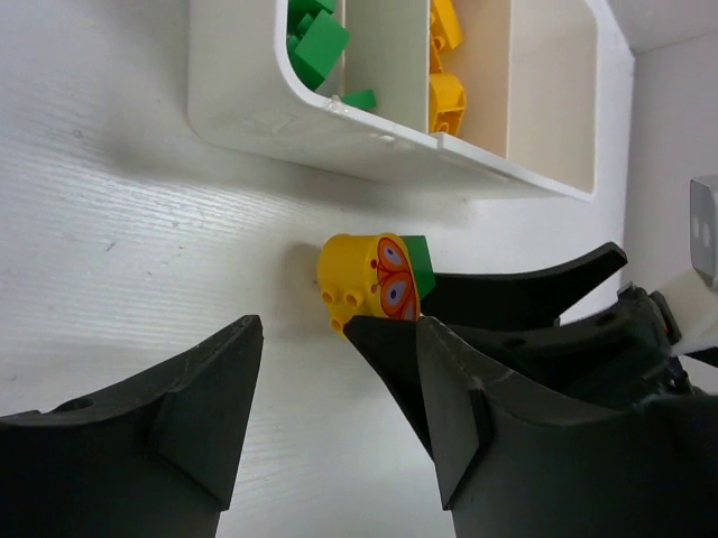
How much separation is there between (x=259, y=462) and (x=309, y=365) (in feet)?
0.187

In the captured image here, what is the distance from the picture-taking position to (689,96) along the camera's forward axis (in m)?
0.718

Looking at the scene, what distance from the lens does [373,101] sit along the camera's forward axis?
0.233 metres

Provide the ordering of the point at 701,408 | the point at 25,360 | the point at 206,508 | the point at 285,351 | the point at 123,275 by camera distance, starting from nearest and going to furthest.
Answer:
the point at 701,408
the point at 206,508
the point at 25,360
the point at 123,275
the point at 285,351

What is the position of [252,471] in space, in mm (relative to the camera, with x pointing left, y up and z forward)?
(57, -103, 228)

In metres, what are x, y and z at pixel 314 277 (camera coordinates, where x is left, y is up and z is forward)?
(0.027, -0.001, 0.254)

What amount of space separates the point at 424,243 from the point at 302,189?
0.075 metres

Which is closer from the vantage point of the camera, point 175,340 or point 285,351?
point 175,340

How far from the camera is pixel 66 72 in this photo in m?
0.165

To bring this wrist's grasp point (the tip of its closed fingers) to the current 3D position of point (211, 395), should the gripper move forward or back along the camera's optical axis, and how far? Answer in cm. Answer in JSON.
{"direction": "back", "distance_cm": 5.3}

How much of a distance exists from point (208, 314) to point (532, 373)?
14.5cm

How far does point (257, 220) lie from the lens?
0.742 feet

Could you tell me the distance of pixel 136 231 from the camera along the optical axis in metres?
0.184

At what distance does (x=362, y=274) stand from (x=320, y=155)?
0.062 meters

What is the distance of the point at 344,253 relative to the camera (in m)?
0.213

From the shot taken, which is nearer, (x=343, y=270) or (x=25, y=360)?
(x=25, y=360)

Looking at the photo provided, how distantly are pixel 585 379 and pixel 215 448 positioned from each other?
122 mm

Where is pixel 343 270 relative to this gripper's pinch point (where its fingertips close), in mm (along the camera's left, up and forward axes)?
(3, 18, 62)

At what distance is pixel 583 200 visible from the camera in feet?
0.993

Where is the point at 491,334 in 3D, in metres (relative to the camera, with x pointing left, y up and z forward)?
(-0.054, -0.024, 0.180)

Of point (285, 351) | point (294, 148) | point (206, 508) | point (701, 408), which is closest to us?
point (701, 408)

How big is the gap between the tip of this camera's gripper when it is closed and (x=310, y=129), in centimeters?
7.4

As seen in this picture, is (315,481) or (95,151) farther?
(315,481)

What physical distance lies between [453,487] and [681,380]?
0.123m

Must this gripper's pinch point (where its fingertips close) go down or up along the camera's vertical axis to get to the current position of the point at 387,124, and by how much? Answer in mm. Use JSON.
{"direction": "up", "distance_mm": 71}

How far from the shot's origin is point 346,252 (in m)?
0.213

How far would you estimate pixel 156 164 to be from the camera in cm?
19.0
